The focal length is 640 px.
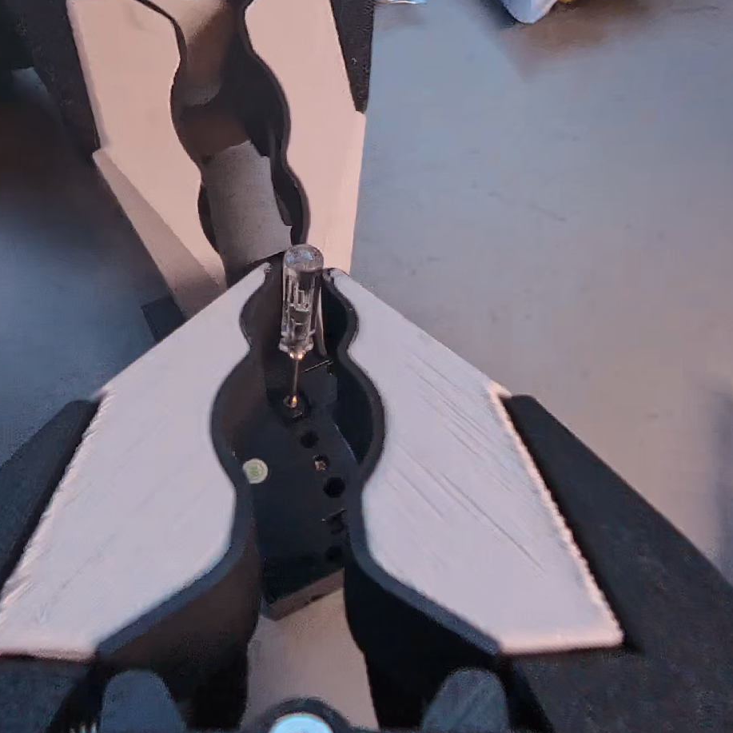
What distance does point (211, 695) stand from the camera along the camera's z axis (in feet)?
0.562

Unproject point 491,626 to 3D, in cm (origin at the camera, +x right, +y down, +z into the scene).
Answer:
(1.2, 2.6, 6.8)

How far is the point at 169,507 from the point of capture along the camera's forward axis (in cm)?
7.7

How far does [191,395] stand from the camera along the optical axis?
0.094 m

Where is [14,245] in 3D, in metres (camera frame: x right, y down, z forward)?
(-0.143, -0.049, 0.245)

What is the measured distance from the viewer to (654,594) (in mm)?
73

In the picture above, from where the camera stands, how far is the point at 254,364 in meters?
0.104

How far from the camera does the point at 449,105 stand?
305mm

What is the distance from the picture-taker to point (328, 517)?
0.180m

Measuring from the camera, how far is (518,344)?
0.236 meters

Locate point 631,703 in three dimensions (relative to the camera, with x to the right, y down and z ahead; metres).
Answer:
(0.024, 0.031, 0.063)

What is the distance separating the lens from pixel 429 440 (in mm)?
90
